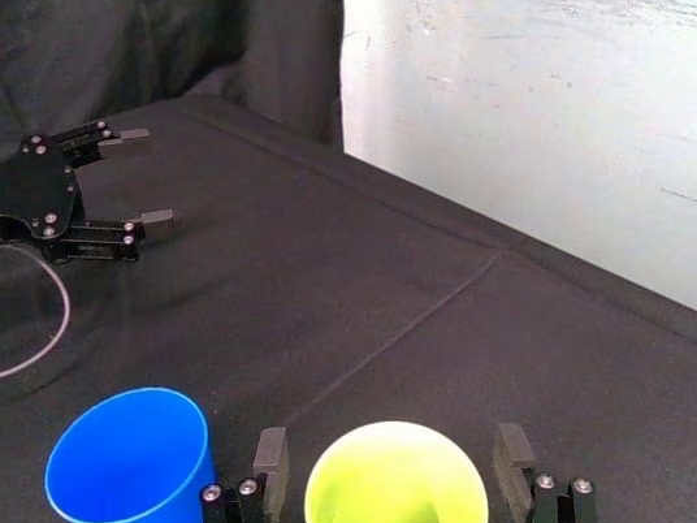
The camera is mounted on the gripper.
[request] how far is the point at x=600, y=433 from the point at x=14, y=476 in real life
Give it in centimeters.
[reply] 34.3 cm
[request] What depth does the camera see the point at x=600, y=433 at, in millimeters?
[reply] 297 mm
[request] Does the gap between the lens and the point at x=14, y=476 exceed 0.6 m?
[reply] No
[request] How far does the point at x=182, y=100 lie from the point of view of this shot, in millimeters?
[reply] 782 mm
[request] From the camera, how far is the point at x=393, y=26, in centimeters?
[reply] 82.5 cm
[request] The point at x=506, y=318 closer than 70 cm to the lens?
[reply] Yes
